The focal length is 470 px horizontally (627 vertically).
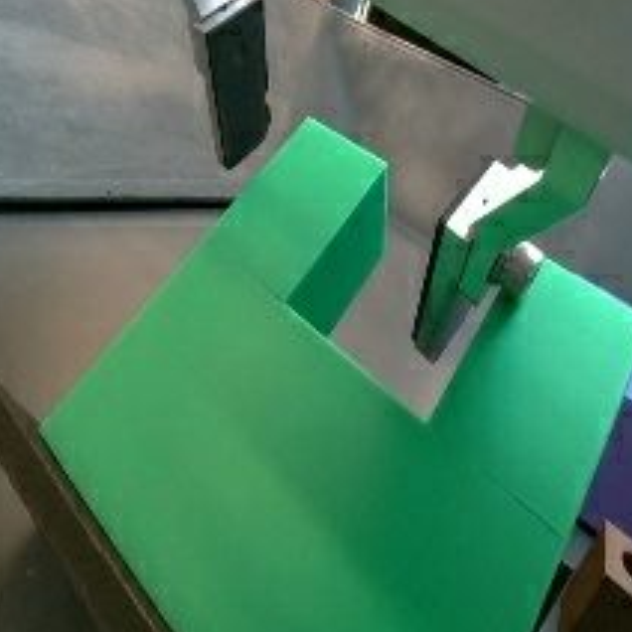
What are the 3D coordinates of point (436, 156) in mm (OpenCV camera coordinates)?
(141, -140, 548)

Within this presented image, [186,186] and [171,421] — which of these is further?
[186,186]

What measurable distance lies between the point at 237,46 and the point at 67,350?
11.0 centimetres

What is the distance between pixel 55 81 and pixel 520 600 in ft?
0.983

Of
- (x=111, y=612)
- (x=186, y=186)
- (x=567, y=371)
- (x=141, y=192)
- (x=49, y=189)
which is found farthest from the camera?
(x=186, y=186)

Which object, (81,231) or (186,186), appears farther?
(186,186)

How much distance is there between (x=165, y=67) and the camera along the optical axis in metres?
0.344

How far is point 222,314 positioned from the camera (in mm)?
116

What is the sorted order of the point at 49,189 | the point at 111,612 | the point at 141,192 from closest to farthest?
the point at 111,612, the point at 49,189, the point at 141,192

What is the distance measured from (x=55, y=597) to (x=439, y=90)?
54.5 centimetres

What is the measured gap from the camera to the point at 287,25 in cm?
50.7

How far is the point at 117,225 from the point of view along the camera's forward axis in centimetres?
27.6

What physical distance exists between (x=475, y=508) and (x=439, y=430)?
14 mm

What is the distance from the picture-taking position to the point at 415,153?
0.559 m

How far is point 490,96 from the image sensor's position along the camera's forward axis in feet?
1.713

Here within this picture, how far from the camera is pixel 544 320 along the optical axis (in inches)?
4.32

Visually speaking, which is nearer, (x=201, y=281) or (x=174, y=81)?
(x=201, y=281)

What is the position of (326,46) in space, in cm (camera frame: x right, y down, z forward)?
(1.3, -25.0, 57.5)

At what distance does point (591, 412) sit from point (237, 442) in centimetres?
7.5

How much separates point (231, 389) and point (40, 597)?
0.203 feet

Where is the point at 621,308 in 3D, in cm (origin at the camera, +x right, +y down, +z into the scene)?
(7.2, -0.1, 11.0)

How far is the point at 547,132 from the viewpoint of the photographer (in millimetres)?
90

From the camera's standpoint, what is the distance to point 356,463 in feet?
0.316
